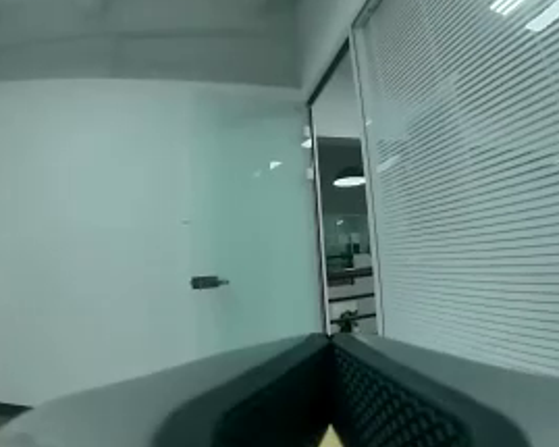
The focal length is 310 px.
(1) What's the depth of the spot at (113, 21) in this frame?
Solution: ~7.2 feet
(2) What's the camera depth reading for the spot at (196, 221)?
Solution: ~6.9 feet
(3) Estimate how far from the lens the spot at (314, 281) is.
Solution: ~7.3 feet
